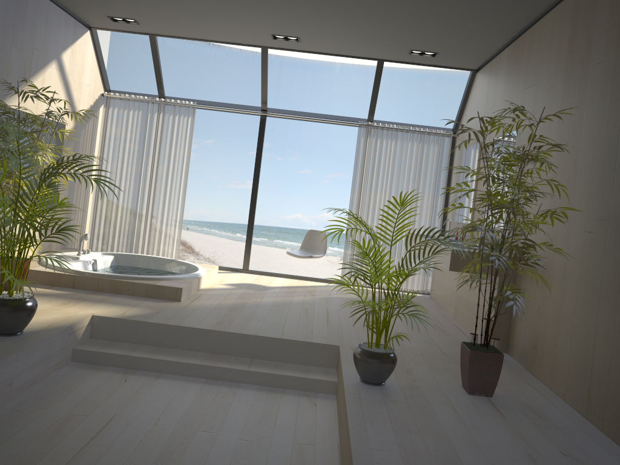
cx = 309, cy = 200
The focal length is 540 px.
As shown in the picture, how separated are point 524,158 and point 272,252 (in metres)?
14.5

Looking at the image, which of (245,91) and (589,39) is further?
(245,91)

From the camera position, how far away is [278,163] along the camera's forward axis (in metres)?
17.2

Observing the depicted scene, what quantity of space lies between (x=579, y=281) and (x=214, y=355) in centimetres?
250

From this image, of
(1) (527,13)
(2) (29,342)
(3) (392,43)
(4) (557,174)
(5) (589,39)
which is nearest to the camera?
(2) (29,342)

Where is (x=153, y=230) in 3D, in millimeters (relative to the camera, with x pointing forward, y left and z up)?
(6870, 2006, -393)

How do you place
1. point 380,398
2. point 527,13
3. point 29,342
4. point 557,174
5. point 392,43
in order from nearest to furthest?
point 380,398, point 29,342, point 557,174, point 527,13, point 392,43

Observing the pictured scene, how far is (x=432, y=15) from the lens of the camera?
15.3 ft

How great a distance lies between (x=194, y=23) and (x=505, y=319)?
4.22 metres

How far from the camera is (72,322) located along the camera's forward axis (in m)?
3.70

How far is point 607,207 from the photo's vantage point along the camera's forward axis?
302 centimetres

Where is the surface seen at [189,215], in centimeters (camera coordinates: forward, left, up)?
(1664, 375, -46)

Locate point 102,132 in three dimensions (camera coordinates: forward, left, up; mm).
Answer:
(6882, 2663, 866)

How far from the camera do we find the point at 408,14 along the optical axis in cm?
472

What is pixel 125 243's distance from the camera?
688 cm

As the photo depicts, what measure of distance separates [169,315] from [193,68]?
13462 mm

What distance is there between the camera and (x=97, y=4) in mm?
5450

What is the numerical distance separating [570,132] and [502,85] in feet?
5.71

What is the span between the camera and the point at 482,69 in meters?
5.97

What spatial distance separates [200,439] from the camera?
2.77 meters

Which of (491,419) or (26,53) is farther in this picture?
(26,53)

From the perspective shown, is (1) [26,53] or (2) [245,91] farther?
(2) [245,91]

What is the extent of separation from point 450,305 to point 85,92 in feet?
15.9
